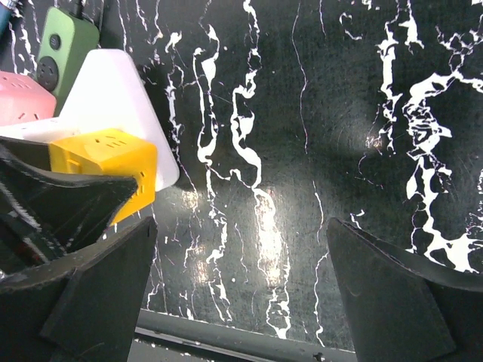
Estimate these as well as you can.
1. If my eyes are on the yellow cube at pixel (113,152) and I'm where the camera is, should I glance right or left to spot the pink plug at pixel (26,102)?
left
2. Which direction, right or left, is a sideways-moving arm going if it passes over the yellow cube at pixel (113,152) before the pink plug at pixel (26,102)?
left
